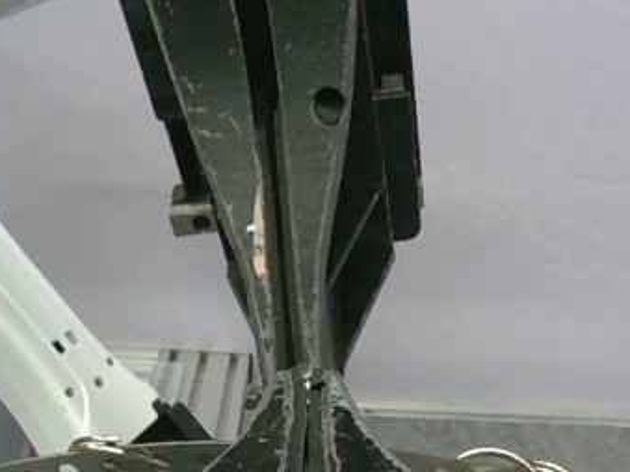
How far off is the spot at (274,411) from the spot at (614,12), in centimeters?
62.1 centimeters

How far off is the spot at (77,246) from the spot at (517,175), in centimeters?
40.6 centimeters

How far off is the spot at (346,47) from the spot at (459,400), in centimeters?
67.3 centimeters

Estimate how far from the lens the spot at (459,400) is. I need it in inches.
32.0 inches

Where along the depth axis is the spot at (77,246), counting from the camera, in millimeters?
750 millimeters

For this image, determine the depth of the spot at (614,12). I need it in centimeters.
65.2 centimeters

